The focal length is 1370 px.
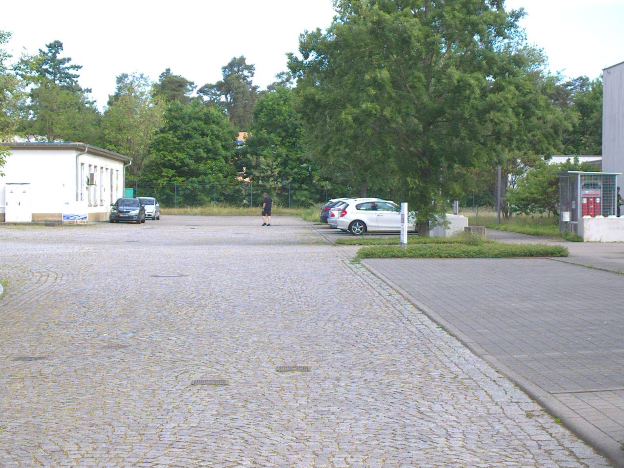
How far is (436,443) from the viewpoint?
917 centimetres

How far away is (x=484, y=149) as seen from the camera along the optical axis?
4340cm

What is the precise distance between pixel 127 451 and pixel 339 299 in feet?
42.3

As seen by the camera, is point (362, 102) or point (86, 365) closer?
point (86, 365)

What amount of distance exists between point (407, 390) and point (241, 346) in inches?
136

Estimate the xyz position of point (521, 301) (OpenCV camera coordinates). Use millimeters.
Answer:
(3172, 1015, 20931)

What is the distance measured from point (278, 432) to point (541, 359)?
5051 millimetres

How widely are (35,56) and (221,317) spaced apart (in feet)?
13.4

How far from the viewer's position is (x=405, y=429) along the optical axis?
9.65 meters

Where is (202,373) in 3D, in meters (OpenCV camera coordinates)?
(-0.98, 1.24, 12.25)

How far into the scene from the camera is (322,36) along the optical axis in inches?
1786

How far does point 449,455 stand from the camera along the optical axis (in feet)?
28.5

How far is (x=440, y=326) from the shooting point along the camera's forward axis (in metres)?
17.3

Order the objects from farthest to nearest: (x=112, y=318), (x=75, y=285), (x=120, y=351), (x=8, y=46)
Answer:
(x=75, y=285)
(x=112, y=318)
(x=8, y=46)
(x=120, y=351)

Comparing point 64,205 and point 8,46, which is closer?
point 8,46

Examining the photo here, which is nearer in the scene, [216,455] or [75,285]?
[216,455]

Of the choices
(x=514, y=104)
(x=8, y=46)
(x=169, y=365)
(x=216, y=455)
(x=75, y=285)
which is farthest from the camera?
(x=514, y=104)

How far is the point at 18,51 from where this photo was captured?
16227 mm

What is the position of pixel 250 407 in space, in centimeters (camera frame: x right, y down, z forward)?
(-47, 132, 1048)

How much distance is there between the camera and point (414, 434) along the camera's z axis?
9.41m

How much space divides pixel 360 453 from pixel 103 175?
68.8 metres

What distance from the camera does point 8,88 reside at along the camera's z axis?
16502 millimetres

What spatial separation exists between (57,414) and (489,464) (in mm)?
3368
